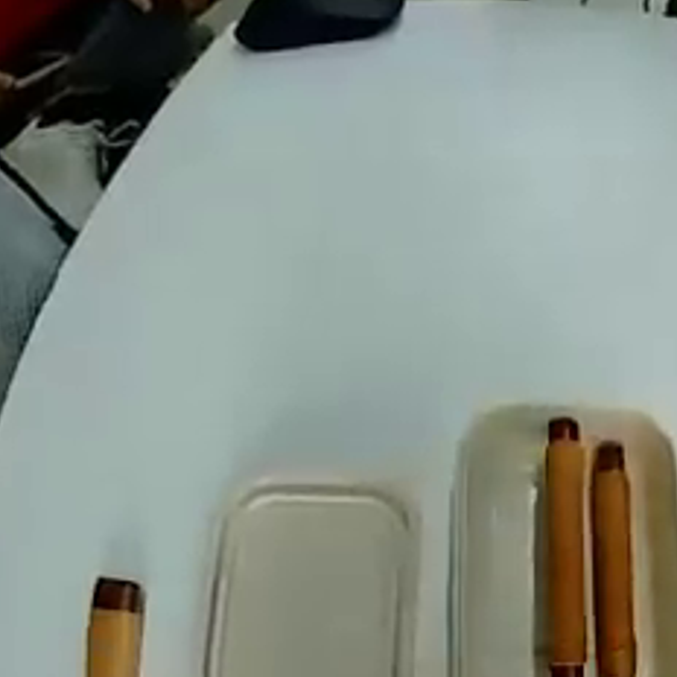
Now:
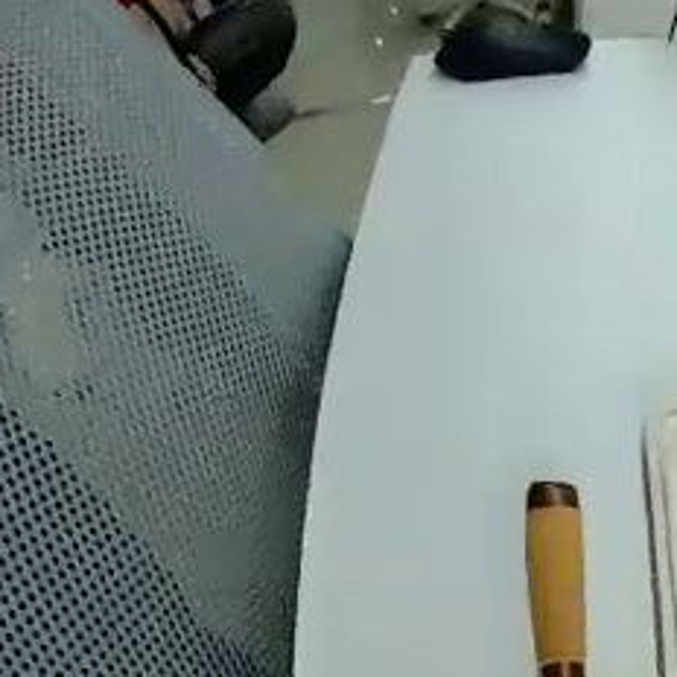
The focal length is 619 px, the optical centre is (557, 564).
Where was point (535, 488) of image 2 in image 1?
[102, 586]
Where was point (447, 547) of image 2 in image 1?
[41, 637]
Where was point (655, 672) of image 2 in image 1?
out of view
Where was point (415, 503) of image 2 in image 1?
[25, 585]
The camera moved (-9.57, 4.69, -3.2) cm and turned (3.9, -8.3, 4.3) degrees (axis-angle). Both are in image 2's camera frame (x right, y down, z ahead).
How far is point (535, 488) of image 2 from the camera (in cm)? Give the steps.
Match in image 1: (102, 586)
Lens distortion: too large to triangulate
Depth by eye ≈ 18.4 cm
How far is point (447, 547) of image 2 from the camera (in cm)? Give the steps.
Match in image 1: (41, 637)
Lens distortion: too large to triangulate
Depth by eye ≈ 18.4 cm
